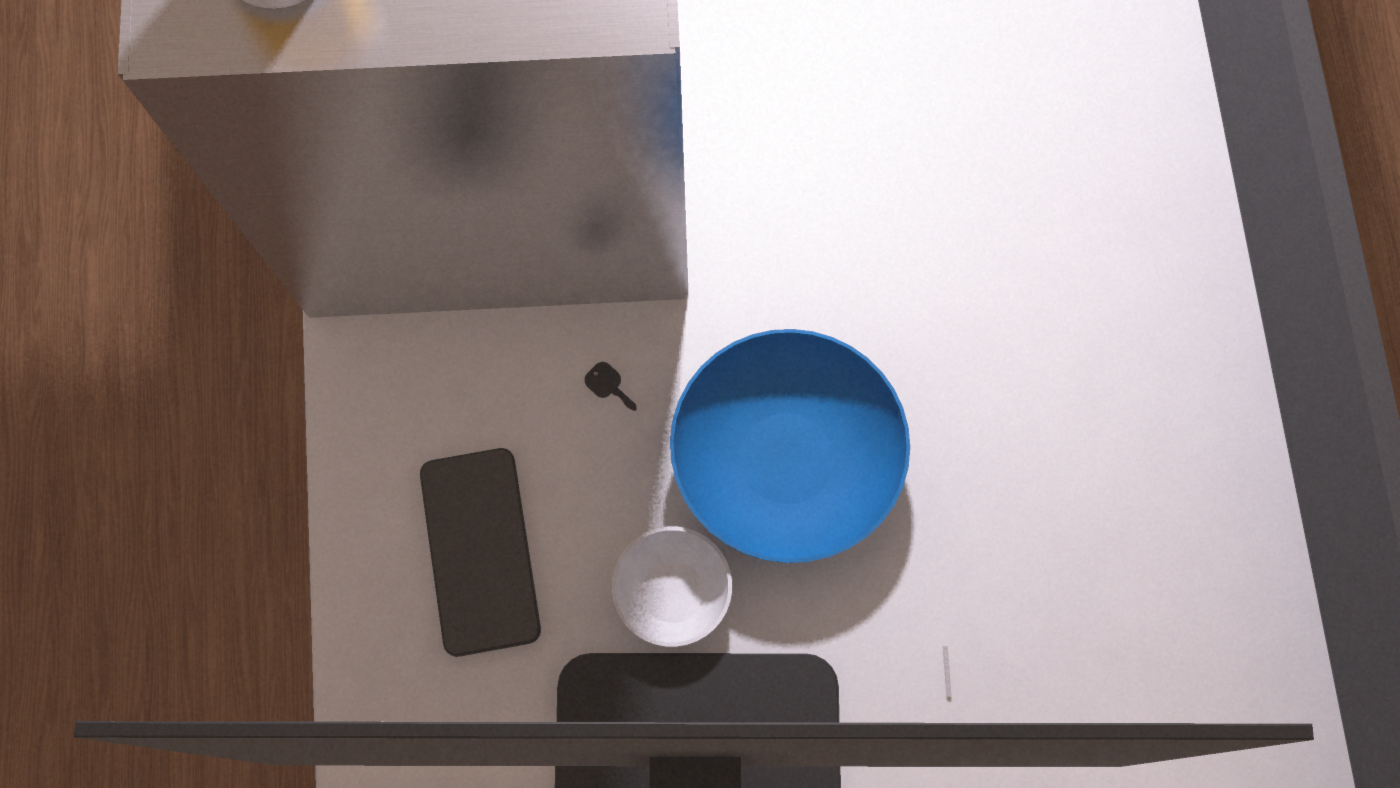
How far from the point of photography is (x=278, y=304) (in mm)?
1958

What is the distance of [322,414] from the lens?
1.288 meters

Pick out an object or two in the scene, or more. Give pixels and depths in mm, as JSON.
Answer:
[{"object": "bowl", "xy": [790, 445], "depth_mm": 1275}]

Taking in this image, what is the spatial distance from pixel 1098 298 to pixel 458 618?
59.1 cm

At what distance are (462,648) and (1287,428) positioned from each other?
689 mm

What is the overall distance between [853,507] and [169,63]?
2.041 ft

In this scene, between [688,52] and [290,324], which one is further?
[290,324]

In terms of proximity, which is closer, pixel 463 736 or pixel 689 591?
pixel 463 736

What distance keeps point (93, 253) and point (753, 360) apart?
42.79 inches

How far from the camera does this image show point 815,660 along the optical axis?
4.013 ft

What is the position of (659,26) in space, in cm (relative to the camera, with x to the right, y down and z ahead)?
(-2.3, -21.2, 90.0)

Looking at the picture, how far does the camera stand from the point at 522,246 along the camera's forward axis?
1.177 m

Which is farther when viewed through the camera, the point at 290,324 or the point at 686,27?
the point at 290,324

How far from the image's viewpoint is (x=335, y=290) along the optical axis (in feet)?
4.099

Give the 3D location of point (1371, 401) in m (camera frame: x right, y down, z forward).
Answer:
(0.483, 0.005, 1.123)

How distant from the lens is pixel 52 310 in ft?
6.421

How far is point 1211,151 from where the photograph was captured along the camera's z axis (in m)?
1.347

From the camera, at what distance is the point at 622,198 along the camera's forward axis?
1.097m
